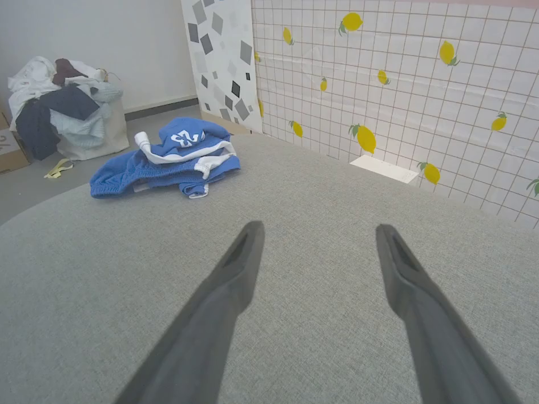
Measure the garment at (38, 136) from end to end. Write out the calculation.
True span ≈ 24.8 cm
Edge pixels: (27, 101), (46, 157)
Span in pixels = √((46 - 27)² + (157 - 101)²) = 59 px
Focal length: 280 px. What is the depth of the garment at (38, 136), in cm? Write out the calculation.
Distance from the camera = focal length × true span / span in pixels = 280 × 24.8 / 59 = 117.7 cm
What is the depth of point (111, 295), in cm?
27.2
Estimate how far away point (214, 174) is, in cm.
42.0
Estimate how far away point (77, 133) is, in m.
1.19
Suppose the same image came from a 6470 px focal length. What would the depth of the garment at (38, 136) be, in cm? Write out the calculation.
Distance from the camera = focal length × true span / span in pixels = 6470 × 24.8 / 59 = 2719.6 cm
